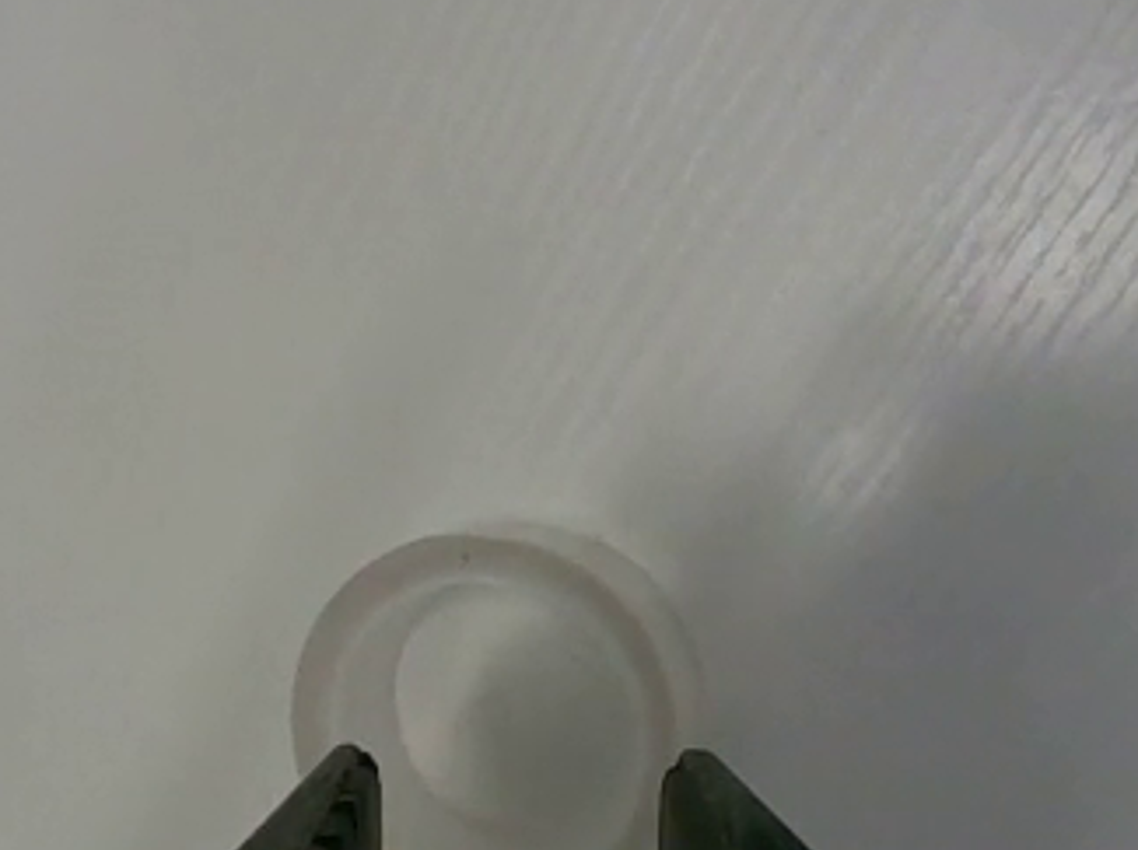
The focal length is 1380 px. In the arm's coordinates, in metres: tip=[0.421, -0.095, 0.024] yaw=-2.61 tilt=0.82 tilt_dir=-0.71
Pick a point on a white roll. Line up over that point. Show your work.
White roll: at (495, 718)
Spot straight below the gripper: (613, 723)
Gap right in the picture ≈ -0.017 m
Gap up in the picture ≈ 0.001 m
Picture right, in the arm's axes = (cos(yaw), sin(yaw)) = (cos(-2.61), sin(-2.61)) = (-0.862, -0.507)
Picture up, in the arm's axes = (-sin(yaw), cos(yaw)) = (0.507, -0.862)
Move = gap right · picture right + gap up · picture up = -0.017 · (-0.862, -0.507) + 0.001 · (0.507, -0.862) = (0.015, 0.008) m
Target = tip + move = (0.421, -0.095) + (0.015, 0.008) = (0.436, -0.087) m
Length of the move = √(0.015² + 0.008²) = 0.017 m
Lined up before moving (within 0.02 m)? 0.017 < 0.02, so yes
